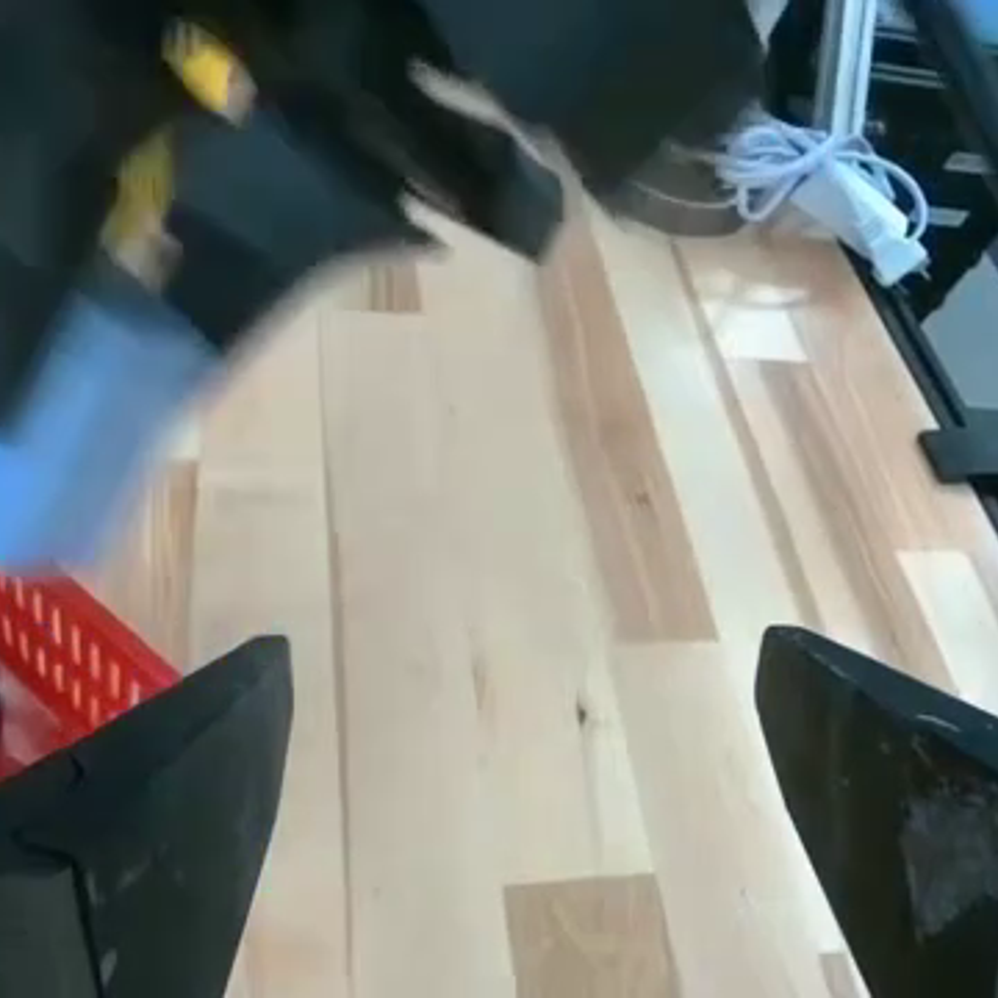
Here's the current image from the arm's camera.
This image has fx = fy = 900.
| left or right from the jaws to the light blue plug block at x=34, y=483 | left |
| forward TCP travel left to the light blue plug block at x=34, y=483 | 0.06 metres |
